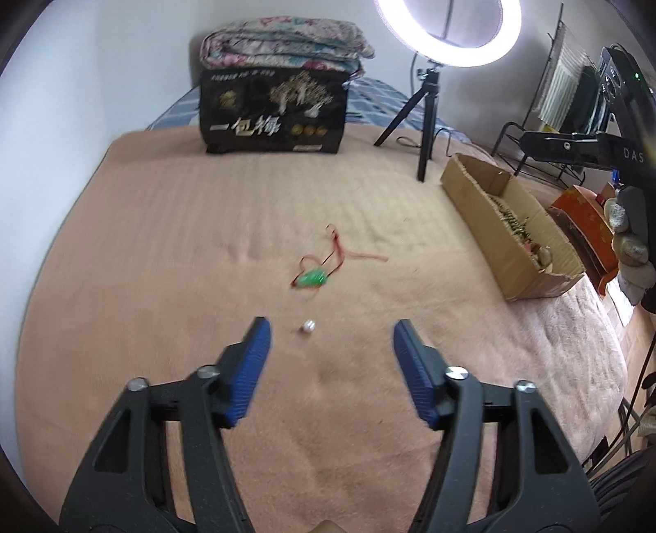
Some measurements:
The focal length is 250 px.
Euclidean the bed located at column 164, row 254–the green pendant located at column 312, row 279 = 6.3 in
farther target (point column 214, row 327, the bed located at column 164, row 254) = the bed located at column 164, row 254
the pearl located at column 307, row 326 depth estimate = 7.9 in
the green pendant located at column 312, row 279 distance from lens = 9.3 in
